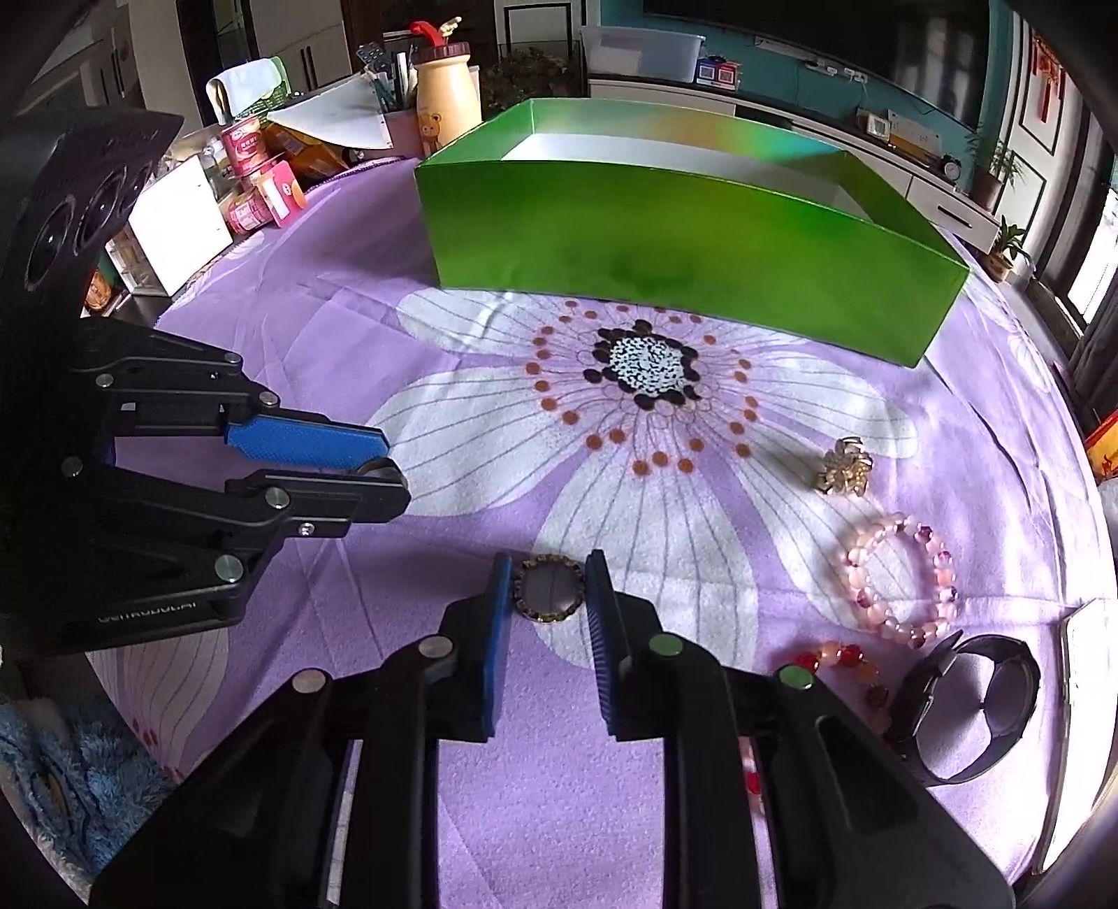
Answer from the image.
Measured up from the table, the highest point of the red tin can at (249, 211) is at 4.0 centimetres.
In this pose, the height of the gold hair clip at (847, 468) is 1.8 centimetres.
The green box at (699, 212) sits 15.2 centimetres from the camera.
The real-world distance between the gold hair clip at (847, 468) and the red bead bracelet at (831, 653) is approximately 6.6 centimetres.
